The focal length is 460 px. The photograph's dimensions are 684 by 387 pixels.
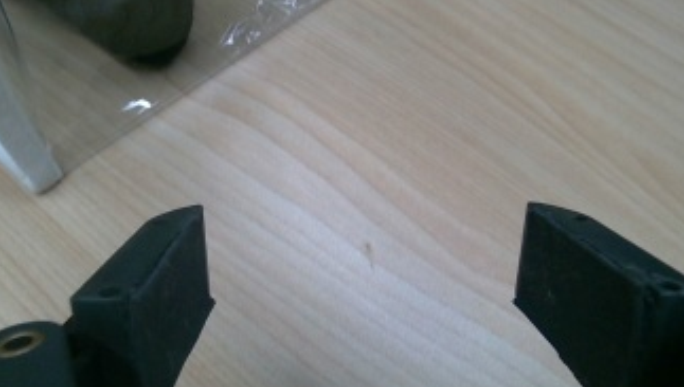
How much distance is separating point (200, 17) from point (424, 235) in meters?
0.142

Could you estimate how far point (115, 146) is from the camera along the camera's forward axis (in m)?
0.168

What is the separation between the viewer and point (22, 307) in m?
0.134

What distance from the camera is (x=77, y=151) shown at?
0.164 m

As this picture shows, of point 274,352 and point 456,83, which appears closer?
point 274,352

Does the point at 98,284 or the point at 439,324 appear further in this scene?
the point at 439,324

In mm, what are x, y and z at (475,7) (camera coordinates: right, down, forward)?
(76, -107, 267)

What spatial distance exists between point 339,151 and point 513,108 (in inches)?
3.80

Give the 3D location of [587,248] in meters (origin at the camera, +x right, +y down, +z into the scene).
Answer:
(0.042, 0.009, 0.079)

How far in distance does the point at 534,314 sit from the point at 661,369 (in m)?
0.027

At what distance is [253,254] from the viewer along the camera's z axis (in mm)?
160

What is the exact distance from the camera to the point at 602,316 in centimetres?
7.6

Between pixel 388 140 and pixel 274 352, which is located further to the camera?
pixel 388 140

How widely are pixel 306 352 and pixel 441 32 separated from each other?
0.181 m

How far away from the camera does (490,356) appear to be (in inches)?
6.41

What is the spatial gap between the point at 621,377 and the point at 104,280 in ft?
0.262

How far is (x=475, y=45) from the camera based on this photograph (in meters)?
0.249

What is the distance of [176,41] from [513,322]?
7.01 inches

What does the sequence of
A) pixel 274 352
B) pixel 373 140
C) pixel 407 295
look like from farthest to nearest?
pixel 373 140
pixel 407 295
pixel 274 352

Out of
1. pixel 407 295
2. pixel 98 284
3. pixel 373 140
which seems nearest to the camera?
pixel 98 284

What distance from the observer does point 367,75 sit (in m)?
0.218

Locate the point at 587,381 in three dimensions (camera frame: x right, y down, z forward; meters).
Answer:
(0.042, 0.032, 0.080)

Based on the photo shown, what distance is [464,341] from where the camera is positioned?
163 mm
